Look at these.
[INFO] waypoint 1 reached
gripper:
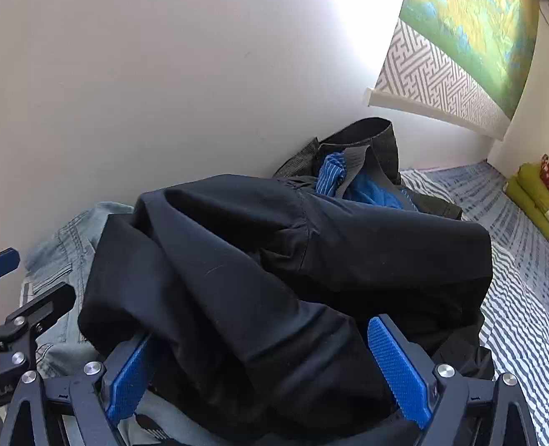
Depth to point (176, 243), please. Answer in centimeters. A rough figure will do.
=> Approximately 9 cm.
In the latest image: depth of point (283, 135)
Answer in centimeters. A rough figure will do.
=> Approximately 44 cm.
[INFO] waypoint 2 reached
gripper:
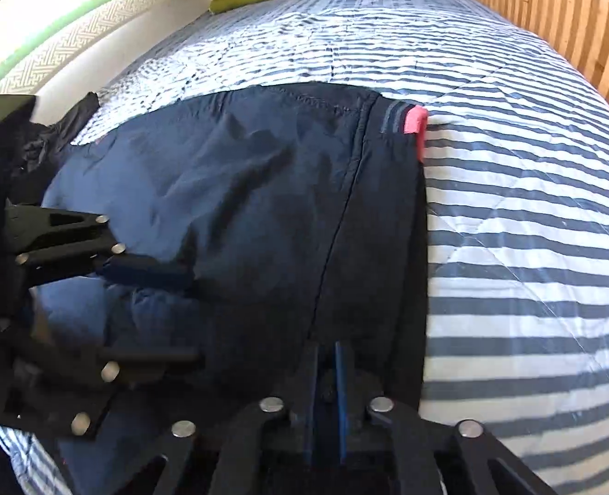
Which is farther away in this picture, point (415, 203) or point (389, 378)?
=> Point (415, 203).
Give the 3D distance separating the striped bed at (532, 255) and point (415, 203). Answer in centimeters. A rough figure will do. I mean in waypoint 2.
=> Approximately 8 cm.
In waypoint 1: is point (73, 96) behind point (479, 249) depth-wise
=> Yes.
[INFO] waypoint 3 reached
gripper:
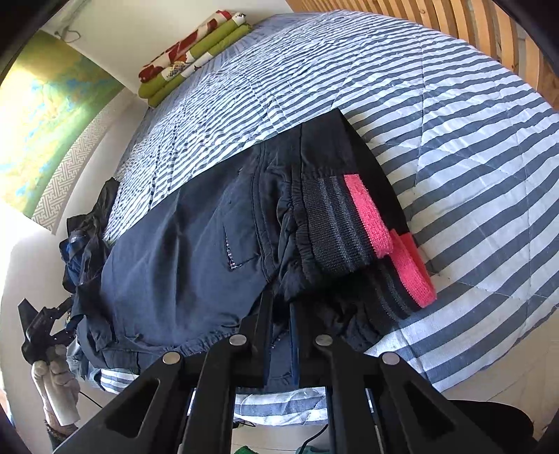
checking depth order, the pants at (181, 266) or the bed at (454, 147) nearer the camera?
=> The bed.
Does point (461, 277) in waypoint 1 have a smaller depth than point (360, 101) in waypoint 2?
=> Yes.
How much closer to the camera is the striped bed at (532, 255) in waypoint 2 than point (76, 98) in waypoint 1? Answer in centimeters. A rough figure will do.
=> 9 cm.
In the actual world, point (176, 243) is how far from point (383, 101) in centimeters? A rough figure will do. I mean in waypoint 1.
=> Approximately 51 cm.
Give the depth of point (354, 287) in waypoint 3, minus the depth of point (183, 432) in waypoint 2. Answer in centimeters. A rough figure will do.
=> 5 cm.
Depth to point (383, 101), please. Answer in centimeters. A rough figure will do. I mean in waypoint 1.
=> Approximately 45 cm.
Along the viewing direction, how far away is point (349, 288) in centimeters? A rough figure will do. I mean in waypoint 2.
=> Approximately 14 cm.
